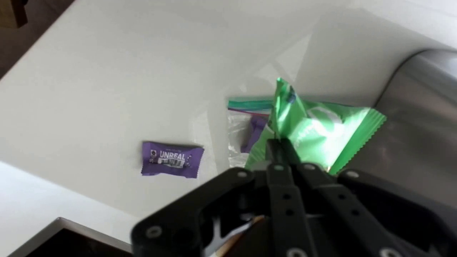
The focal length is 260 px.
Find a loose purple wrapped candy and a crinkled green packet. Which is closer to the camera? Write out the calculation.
Loose purple wrapped candy: at (171, 159), depth ≈ 32.1 cm
Crinkled green packet: at (321, 131), depth ≈ 16.2 cm
Depths: 16.2 < 32.1
Closer: crinkled green packet
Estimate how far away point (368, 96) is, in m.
0.331
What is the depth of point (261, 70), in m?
0.284
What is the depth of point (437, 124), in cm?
27.4
